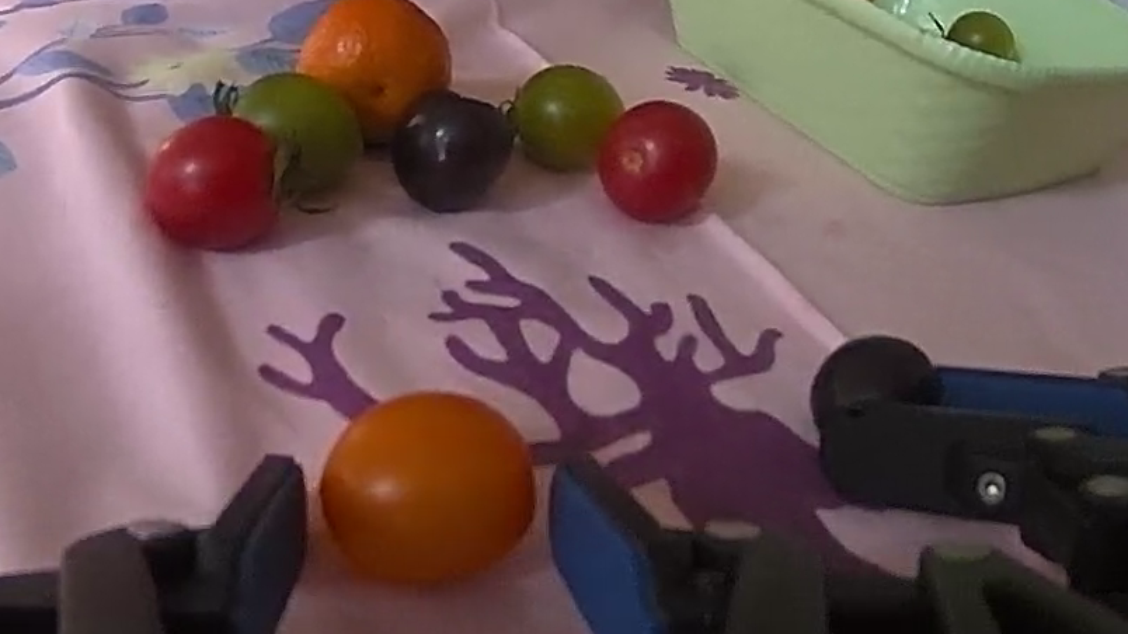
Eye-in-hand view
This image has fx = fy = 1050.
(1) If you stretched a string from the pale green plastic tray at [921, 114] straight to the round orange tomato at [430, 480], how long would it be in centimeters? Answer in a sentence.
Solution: The segment joining the pale green plastic tray at [921, 114] and the round orange tomato at [430, 480] has a length of 19.7 centimetres.
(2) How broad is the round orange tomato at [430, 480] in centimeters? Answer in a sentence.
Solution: The width across the round orange tomato at [430, 480] works out to 3.1 centimetres.
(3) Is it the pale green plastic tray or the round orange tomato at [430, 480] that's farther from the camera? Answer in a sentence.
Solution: For the pale green plastic tray versus the round orange tomato at [430, 480], the deeper object is the pale green plastic tray.
